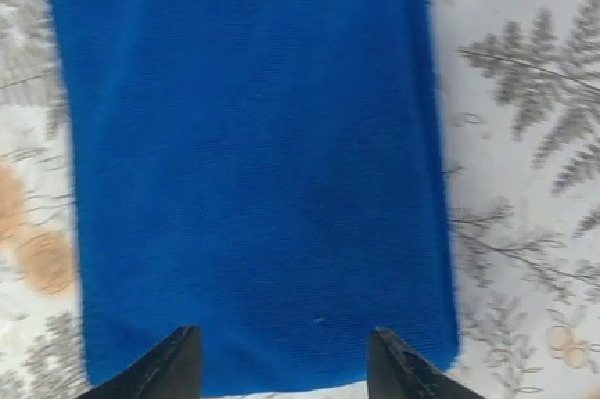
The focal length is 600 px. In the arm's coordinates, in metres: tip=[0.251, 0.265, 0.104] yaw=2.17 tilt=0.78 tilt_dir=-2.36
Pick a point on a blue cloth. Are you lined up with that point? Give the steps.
Blue cloth: pixel (244, 42)
Where the gripper would land, going straight down: (326, 284)
Error right in the image ~ -0.032 m
Error up in the image ~ 0.095 m
Image right, in the arm's axes = (cos(yaw), sin(yaw)) = (cos(2.17), sin(2.17)) = (-0.564, 0.826)
Image up, in the arm's axes = (-sin(yaw), cos(yaw)) = (-0.826, -0.564)
Move = error right * image right + error up * image up = -0.032 * (-0.564, 0.826) + 0.095 * (-0.826, -0.564) = (-0.060, -0.080) m
Goal = tip + move = (0.251, 0.265) + (-0.060, -0.080) = (0.191, 0.185) m
Length of the move = sqrt((-0.060)**2 + (-0.080)**2) = 0.100 m
Lined up (within 0.02 m)? 0.100 >= 0.02, so no
